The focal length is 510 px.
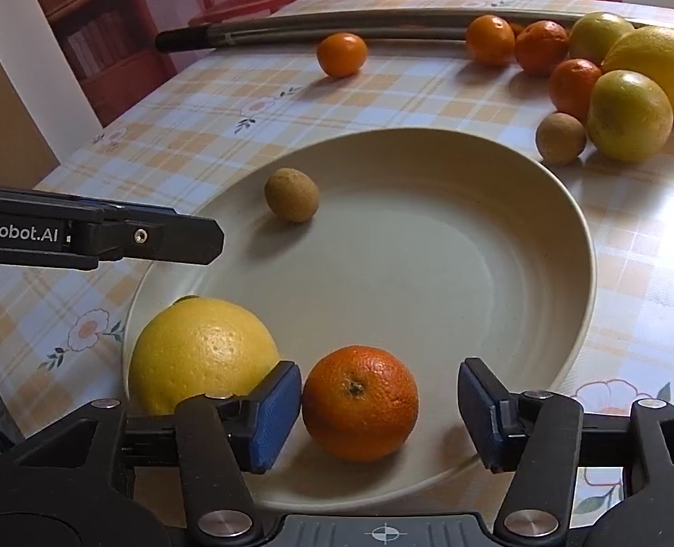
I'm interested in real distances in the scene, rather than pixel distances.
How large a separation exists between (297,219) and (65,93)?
100.8 cm

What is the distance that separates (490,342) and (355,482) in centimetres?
7.3

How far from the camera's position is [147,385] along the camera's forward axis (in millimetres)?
152

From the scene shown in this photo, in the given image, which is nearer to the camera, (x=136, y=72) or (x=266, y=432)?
(x=266, y=432)

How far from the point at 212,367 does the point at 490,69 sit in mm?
300

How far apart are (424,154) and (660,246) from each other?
12.5cm

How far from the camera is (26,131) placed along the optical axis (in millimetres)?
1075

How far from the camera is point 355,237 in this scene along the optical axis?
0.255m

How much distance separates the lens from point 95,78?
3.165ft

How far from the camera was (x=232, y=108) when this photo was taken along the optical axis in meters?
0.423

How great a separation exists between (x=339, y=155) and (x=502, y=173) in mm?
90

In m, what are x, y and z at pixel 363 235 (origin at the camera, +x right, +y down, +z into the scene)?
(0.013, -0.018, 0.254)

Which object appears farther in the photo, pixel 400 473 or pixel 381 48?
pixel 381 48

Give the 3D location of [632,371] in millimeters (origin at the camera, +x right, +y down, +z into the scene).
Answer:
(106, 37, 165)

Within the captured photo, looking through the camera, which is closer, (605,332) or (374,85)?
(605,332)

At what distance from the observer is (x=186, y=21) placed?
93.2 centimetres

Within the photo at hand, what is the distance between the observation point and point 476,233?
231mm

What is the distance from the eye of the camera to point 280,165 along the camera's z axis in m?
0.280

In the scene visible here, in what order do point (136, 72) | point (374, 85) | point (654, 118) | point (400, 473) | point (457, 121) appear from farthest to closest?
1. point (136, 72)
2. point (374, 85)
3. point (457, 121)
4. point (654, 118)
5. point (400, 473)

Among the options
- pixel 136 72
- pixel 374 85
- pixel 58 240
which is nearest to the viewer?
pixel 58 240

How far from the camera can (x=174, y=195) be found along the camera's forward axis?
0.351 m

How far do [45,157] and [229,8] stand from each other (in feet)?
1.981

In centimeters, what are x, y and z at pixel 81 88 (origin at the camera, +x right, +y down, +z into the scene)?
(-55.8, -38.8, 97.7)
